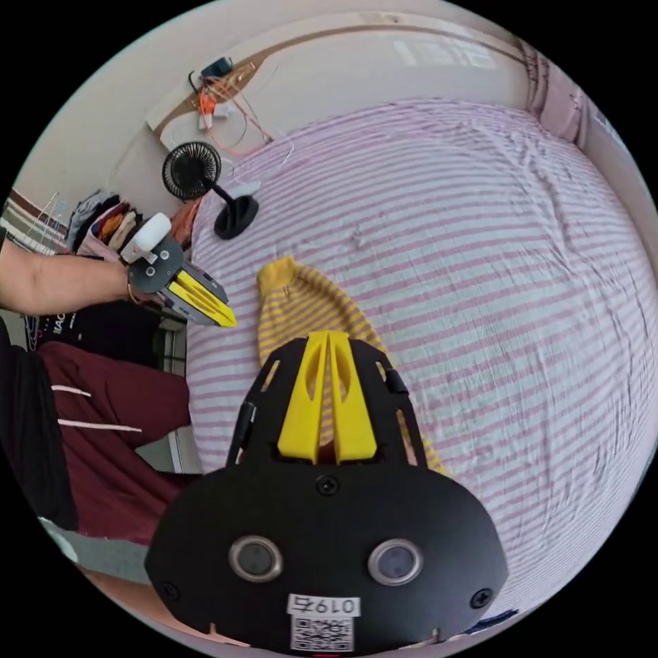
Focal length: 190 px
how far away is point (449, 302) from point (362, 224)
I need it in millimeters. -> Approx. 297 millimeters
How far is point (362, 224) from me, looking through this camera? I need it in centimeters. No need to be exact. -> Approx. 47 centimeters
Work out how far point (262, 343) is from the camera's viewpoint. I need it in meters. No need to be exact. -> Approx. 0.47 meters
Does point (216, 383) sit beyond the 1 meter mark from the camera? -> No
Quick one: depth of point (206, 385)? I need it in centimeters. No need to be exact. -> Approx. 53 centimeters
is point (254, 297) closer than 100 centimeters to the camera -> Yes
